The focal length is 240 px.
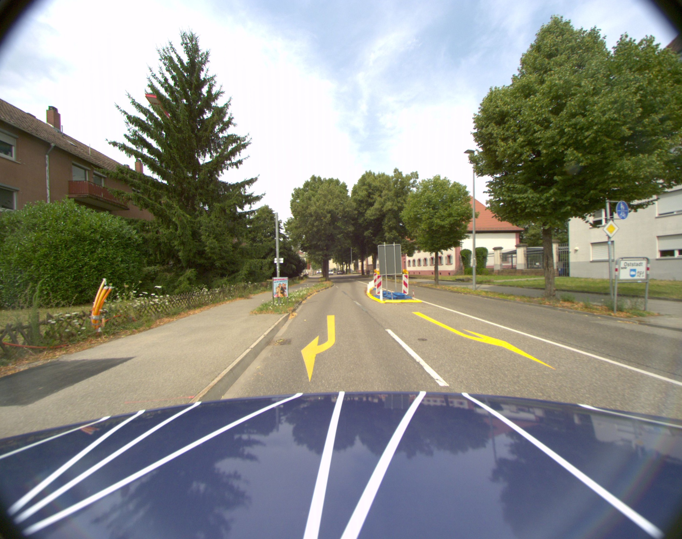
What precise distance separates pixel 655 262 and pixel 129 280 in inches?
1231

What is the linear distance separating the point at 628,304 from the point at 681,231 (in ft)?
37.4

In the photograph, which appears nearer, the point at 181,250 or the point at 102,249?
the point at 102,249

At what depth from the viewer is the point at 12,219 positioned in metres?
10.3

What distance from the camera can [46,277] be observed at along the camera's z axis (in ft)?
31.8

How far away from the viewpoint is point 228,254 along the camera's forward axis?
16030 mm

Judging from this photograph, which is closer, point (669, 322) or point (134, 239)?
point (669, 322)

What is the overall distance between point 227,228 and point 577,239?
28221 mm

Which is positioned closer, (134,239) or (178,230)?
(134,239)

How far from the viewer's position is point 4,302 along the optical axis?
30.7ft

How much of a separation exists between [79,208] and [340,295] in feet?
46.9

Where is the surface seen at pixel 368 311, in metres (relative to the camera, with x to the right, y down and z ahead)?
(1.06, 1.58, 9.59)

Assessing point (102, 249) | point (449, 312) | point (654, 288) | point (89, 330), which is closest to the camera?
point (89, 330)

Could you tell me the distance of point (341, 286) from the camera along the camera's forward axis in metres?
24.0

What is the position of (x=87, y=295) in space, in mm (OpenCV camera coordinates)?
(-11193, 1022, 10529)

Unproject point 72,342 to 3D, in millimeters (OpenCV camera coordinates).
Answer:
(-5715, 1479, 5078)

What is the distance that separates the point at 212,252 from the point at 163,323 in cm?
821

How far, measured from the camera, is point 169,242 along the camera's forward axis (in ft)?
48.7

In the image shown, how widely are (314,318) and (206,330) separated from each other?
3343mm

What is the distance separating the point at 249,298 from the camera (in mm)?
13161

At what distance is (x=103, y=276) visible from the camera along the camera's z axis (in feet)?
36.0

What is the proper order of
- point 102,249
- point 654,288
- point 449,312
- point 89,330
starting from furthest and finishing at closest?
point 654,288 > point 102,249 > point 449,312 > point 89,330

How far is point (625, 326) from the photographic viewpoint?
262 inches
